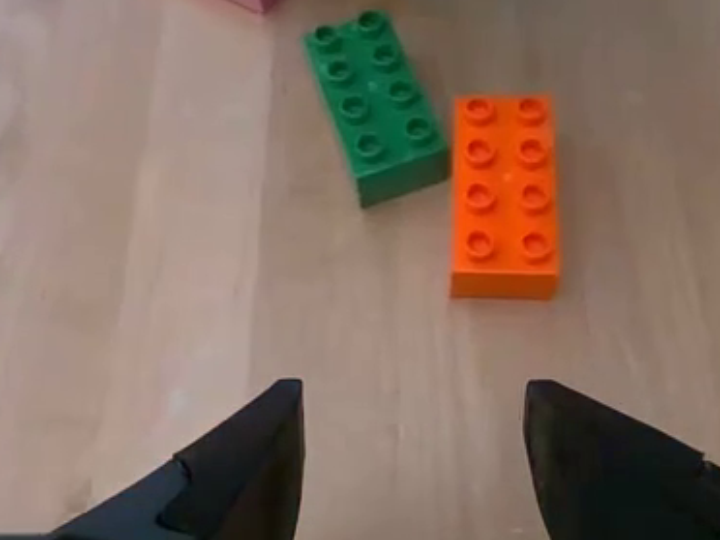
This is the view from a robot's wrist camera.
With left and right reversed by mistake, which of the green block @ (376, 105) or the orange block @ (508, 192) would be picked as 'the one on the left'? Answer: the orange block
To keep a tool well away from the orange block @ (508, 192), on which side of the green block @ (376, 105) should it wait, left or right in the image? Answer: left
